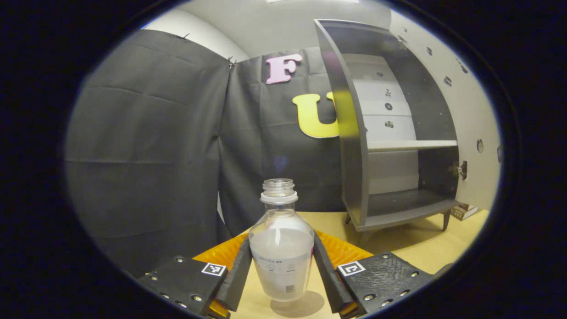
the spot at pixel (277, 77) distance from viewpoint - 87.3 centimetres
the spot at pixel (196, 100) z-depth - 73.4 centimetres
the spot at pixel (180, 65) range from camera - 58.6 centimetres
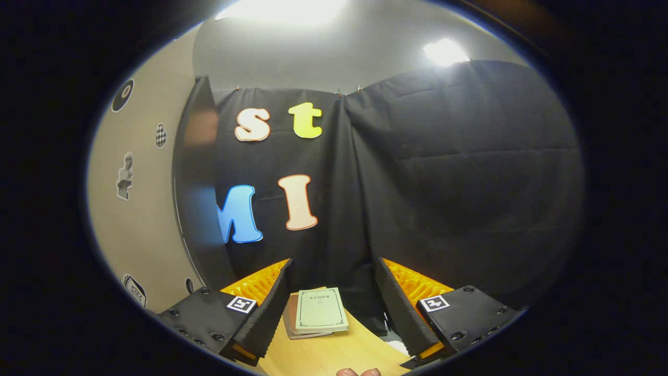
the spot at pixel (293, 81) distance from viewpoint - 92.0 centimetres
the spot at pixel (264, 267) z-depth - 70.5 centimetres
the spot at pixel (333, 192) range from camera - 93.8 centimetres
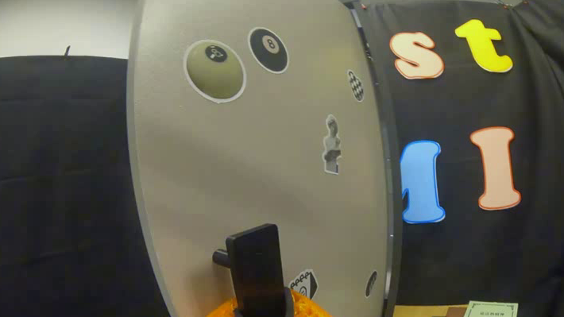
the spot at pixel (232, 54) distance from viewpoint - 16.2 centimetres
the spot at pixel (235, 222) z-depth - 14.0 centimetres
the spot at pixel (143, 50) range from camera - 11.2 centimetres
